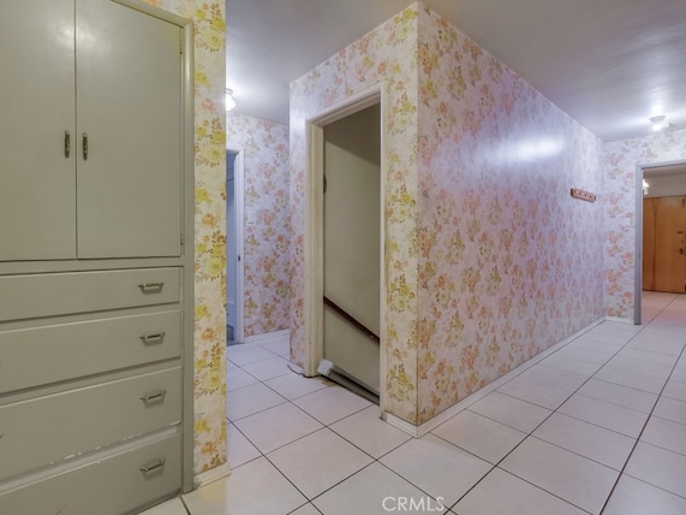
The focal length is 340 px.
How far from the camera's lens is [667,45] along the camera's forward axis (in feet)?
7.60

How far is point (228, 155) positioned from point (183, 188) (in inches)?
106

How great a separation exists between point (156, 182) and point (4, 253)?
0.53m

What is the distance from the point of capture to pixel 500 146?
257 cm

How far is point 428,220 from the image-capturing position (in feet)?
6.49

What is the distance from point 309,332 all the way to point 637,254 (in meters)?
4.46

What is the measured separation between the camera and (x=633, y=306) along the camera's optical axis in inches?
177

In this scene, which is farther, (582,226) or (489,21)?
(582,226)

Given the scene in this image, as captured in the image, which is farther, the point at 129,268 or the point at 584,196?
the point at 584,196

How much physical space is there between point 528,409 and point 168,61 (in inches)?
110

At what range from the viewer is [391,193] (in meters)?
2.07

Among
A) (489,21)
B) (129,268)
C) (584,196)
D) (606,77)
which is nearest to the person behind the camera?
(129,268)

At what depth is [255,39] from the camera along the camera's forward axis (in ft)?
7.19

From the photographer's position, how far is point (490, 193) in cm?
248

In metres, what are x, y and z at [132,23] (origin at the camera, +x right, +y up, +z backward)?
(-0.80, 0.89, -1.28)

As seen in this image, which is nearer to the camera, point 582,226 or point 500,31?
point 500,31

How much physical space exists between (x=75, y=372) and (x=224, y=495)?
81cm

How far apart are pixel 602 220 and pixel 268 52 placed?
4681 millimetres

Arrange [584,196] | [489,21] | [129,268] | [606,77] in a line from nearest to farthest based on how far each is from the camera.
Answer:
[129,268] < [489,21] < [606,77] < [584,196]

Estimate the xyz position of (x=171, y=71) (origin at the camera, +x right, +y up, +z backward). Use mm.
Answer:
(-705, 760, -1381)

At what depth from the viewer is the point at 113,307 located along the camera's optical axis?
50.3 inches

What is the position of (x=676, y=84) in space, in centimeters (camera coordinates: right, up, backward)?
(281, 145, -290)

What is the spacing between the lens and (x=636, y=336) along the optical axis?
13.1ft
